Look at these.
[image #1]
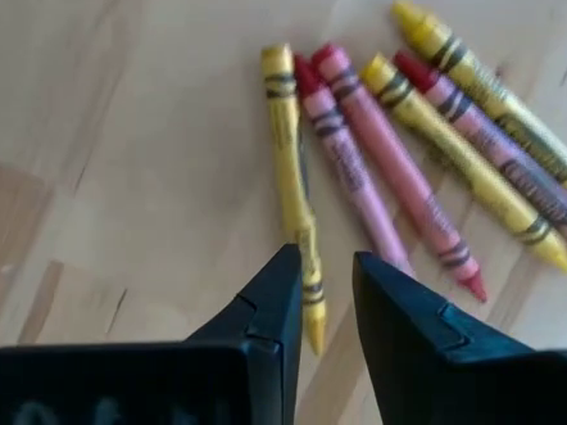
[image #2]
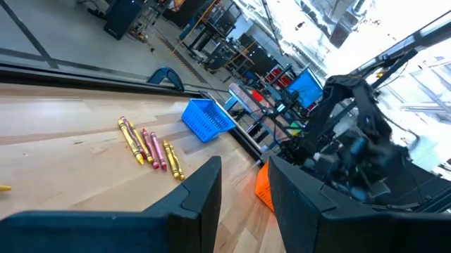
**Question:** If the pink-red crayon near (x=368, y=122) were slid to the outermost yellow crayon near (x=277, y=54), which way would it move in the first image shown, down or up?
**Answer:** up

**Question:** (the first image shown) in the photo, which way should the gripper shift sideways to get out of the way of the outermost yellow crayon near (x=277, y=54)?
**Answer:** right

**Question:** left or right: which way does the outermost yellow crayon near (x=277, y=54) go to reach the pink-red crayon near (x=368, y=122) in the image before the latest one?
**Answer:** right

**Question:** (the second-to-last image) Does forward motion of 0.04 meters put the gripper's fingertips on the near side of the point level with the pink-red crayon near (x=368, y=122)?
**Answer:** no

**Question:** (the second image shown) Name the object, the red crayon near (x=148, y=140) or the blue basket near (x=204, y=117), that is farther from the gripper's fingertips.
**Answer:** blue basket

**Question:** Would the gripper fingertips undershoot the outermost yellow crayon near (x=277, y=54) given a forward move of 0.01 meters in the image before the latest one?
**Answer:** yes

